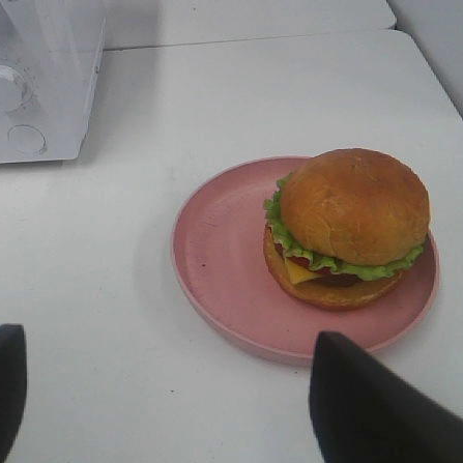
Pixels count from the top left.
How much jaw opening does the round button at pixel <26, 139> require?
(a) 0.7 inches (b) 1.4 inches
(b)

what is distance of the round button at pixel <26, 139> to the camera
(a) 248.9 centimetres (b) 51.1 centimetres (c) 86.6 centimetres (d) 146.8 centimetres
(b)

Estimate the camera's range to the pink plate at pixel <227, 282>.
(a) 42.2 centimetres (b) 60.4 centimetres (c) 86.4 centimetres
(a)

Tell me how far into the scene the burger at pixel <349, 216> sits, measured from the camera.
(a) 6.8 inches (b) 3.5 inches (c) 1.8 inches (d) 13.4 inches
(d)

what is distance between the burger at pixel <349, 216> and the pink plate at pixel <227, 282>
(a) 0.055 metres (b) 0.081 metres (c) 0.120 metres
(c)

